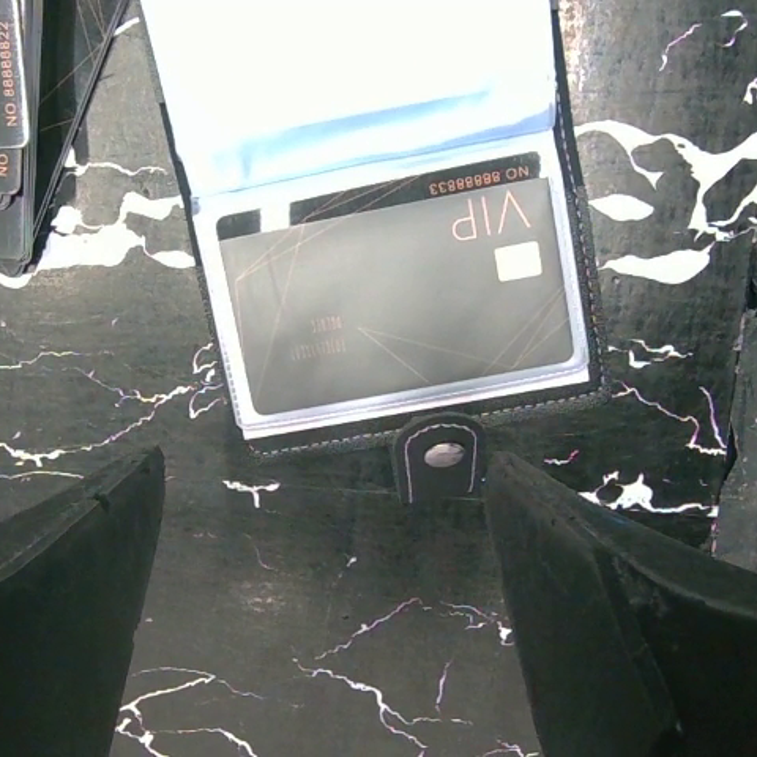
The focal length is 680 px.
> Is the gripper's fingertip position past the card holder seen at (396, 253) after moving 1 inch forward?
no
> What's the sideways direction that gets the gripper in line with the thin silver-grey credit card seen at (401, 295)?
right
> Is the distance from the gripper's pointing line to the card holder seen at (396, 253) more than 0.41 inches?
yes
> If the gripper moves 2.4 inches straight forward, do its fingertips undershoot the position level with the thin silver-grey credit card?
no
